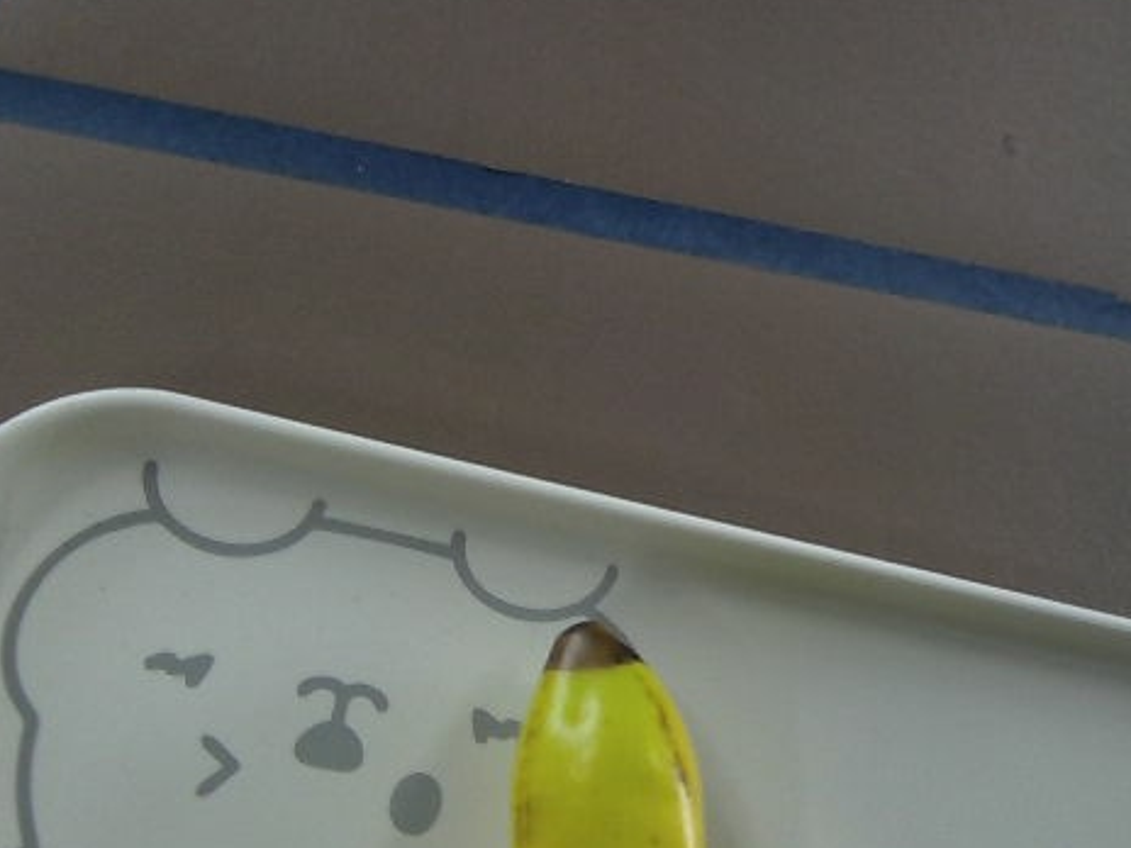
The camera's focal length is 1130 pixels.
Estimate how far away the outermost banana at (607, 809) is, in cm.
18.1
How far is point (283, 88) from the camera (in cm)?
21.5
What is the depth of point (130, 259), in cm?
20.6
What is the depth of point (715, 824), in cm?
21.0
